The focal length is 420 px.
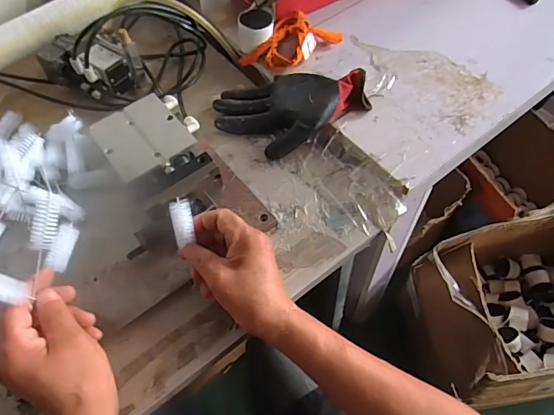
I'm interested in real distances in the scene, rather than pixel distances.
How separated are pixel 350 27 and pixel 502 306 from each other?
2.394 ft

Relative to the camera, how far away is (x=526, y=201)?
48.93 inches

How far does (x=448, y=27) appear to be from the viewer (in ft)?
2.237

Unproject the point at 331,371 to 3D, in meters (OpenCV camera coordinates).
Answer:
(0.049, 0.147, 0.372)

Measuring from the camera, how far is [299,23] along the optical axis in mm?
637

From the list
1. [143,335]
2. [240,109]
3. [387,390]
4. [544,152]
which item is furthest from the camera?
[544,152]

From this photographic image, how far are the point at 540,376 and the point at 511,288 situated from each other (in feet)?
1.197

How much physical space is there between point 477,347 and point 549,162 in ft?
2.074

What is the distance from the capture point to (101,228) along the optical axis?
1.673ft

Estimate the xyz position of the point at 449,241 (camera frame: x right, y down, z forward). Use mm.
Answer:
(353, 71, 852)

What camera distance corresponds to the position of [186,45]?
0.685 metres

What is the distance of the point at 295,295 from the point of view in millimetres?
453

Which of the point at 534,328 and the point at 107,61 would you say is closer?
the point at 107,61

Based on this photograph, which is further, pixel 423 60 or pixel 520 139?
pixel 520 139

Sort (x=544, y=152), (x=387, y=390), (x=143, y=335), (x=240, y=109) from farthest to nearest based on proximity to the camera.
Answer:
(x=544, y=152), (x=240, y=109), (x=143, y=335), (x=387, y=390)

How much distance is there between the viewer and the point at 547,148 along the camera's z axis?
3.671 feet

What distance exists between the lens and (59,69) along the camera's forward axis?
0.599 metres

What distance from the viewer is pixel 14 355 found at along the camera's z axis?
1.084ft

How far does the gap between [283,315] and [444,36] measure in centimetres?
54.5

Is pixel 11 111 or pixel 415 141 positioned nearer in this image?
pixel 415 141

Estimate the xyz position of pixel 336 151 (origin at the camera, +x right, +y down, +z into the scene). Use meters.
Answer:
(0.077, -0.071, 0.538)

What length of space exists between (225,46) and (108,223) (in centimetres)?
31.6

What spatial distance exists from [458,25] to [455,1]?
0.047 m
